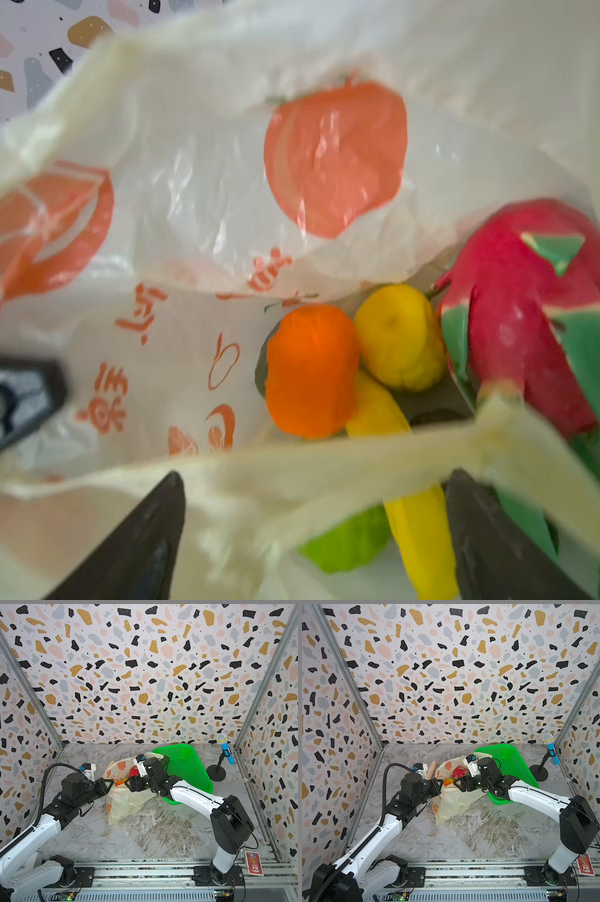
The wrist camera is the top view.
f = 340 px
How much reach is still needed along the approach axis to get level with the yellow lemon @ 399,337?
(A) 69 mm
(B) 117 mm
B
Sighting down the gripper, is the yellow lemon @ 399,337 within 37 mm of that line?
(A) Yes
(B) No
B
For the fingers to point straight at the pink-red dragon fruit @ 533,321, how much horizontal and vertical travel is needed?
(A) left by 102 mm and up by 8 mm
(B) right by 102 mm and up by 8 mm
B
What's the approach distance from the fingertips to the pink-red dragon fruit @ 533,321?
(A) 33 mm
(B) 71 mm
B
